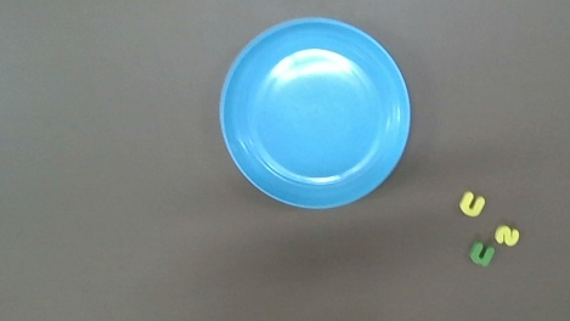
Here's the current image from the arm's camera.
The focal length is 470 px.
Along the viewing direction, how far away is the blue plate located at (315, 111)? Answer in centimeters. ~51.1 centimeters
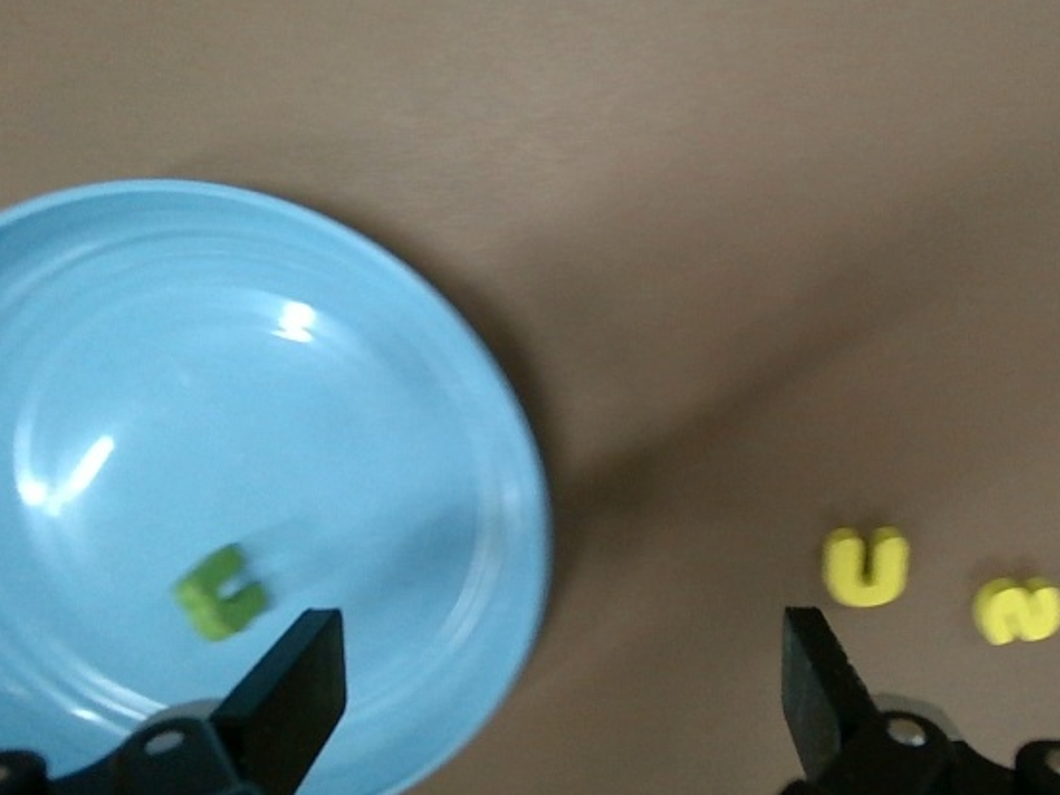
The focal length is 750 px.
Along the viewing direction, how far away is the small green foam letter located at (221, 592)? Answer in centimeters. ~22.5 centimeters
